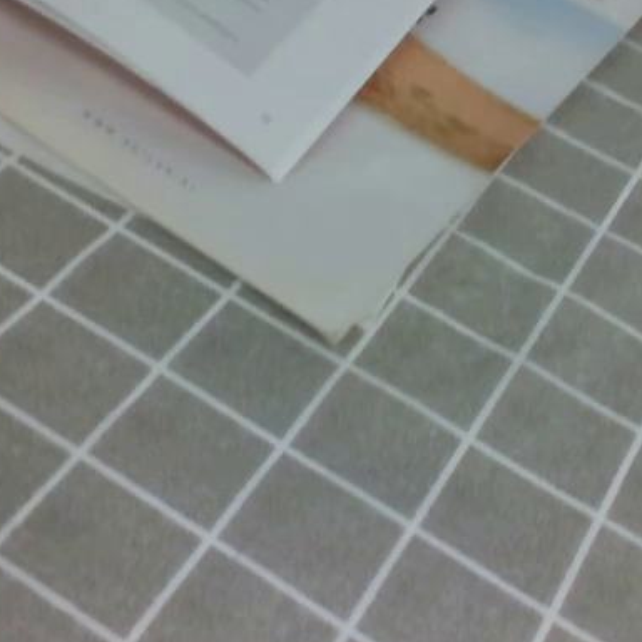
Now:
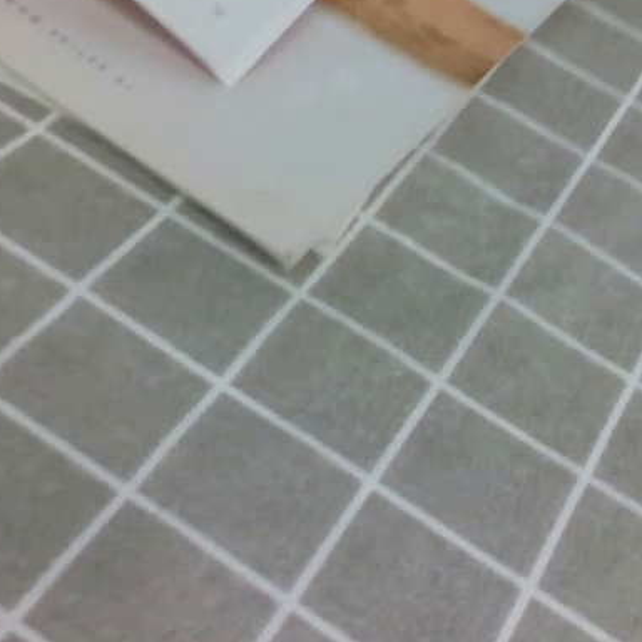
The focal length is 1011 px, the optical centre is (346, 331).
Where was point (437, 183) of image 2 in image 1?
[463, 259]
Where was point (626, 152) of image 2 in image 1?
[634, 224]
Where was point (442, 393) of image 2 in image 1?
[471, 449]
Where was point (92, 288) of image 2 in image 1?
[170, 366]
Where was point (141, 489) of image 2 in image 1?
[221, 536]
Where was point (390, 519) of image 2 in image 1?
[430, 558]
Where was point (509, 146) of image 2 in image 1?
[528, 222]
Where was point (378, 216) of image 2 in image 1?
[412, 292]
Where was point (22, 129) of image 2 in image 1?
[104, 228]
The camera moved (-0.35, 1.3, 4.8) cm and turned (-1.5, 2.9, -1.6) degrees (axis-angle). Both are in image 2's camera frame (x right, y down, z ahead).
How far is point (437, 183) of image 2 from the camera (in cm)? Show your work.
In image 1: (463, 259)
Lens distortion: small
Without the rotation = (463, 259) rotated by (1.5, -2.9, 1.6) degrees = (414, 235)
Disparity in y = 235 - 183 = 52 px
Pixels from centre = 235 - 331 = -96 px
Depth = (focal length × move down - pixels from centre × move ahead) / disparity = (1011 × 1.3 - (-96) × 4.8) / 52 = (1314.3 - (-460.8)) / 52 = 1775.1 / 52 = 34.1 cm
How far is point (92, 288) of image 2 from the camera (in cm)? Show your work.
In image 1: (170, 366)
Lens distortion: small
Without the rotation = (170, 366) rotated by (1.5, -2.9, 1.6) degrees = (116, 334)
Disparity in y = 334 - 288 = 46 px
Pixels from centre = 334 - 331 = 3 px
Depth = (focal length × move down - pixels from centre × move ahead) / disparity = (1011 × 1.3 - 3 × 4.8) / 46 = (1314.3 - 14.4) / 46 = 1299.9 / 46 = 28.3 cm
